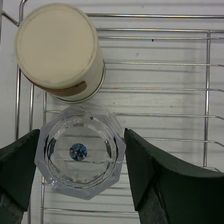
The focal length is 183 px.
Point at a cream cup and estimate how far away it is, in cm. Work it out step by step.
Position in the image: (59, 51)
Edge pixels: (18, 65), (98, 43)
Size in pixels = √((98 - 18)² + (65 - 43)²) = 83 px
Real size ≈ 6.1 cm
Depth = focal length · real size / size in pixels = 183 · 6.1 / 83 = 13.4 cm
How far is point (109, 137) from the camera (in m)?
0.130
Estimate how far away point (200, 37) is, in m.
0.236
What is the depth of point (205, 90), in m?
0.235
